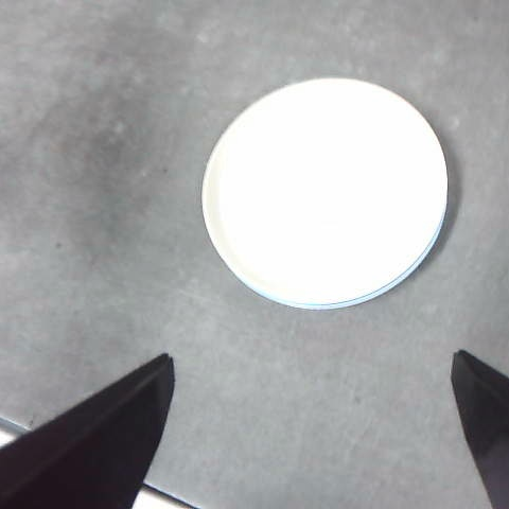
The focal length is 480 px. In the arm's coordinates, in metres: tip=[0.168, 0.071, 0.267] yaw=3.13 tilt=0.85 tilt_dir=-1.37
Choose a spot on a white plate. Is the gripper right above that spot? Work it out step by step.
White plate: at (327, 180)
Spot straight below the gripper: (390, 444)
Gap right in the picture ≈ -0.041 m
Gap up in the picture ≈ 0.222 m
Picture right, in the arm's axes = (cos(yaw), sin(yaw)) = (cos(3.13), sin(3.13)) = (-1.000, 0.012)
Picture up, in the arm's axes = (-sin(yaw), cos(yaw)) = (-0.012, -1.000)
Move = gap right × picture right + gap up × picture up = -0.041 × (-1.000, 0.012) + 0.222 × (-0.012, -1.000) = (0.038, -0.222) m
Target = tip + move = (0.168, 0.071) + (0.038, -0.222) = (0.206, -0.151) m
Distance to move = √(0.038² + (-0.222)²) = 0.225 m
Lined up (within 0.02 m)? 0.225 ≥ 0.02, so no
